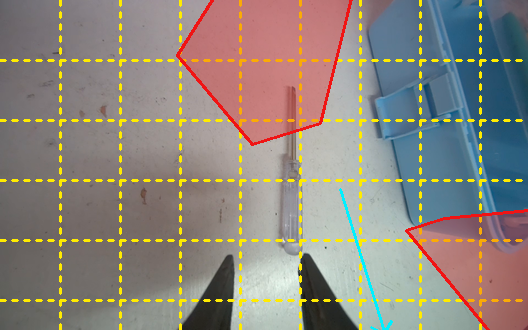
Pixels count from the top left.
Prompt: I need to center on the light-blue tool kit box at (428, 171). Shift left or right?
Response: right

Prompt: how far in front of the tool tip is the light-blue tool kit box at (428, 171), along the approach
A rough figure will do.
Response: roughly 4in

